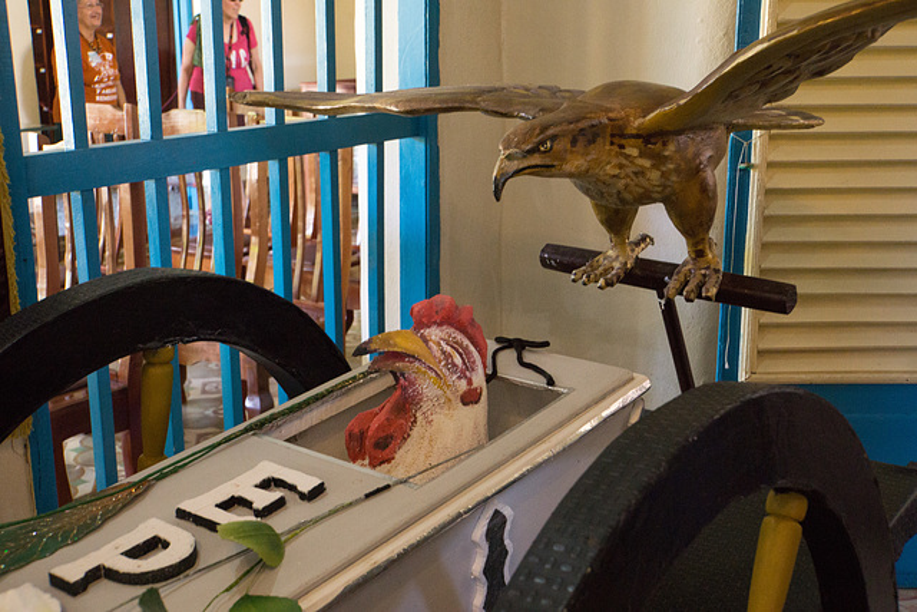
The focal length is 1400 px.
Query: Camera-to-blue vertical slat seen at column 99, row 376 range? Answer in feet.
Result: 8.1 feet.
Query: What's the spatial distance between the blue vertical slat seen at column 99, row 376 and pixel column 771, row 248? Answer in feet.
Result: 4.5 feet.
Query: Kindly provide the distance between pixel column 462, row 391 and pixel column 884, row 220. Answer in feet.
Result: 3.8 feet.
